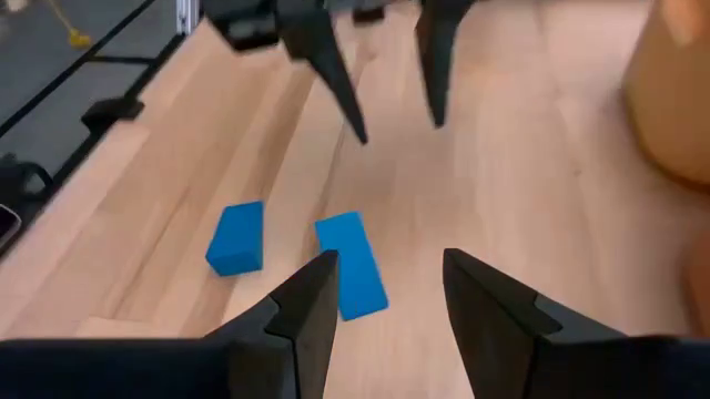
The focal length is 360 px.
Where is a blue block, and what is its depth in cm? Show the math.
Position in the image: (338, 231)
Endpoints: (335, 216), (366, 313)
Apparent size = sqrt((366 - 335)^2 + (313 - 216)^2) = 102 px
True size ≈ 6.4 cm
Depth = focal length * true size / apparent size = 360 * 6.4 / 102 = 22.6 cm
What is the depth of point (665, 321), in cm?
20.5
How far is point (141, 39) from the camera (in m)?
2.137
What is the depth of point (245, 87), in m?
0.373
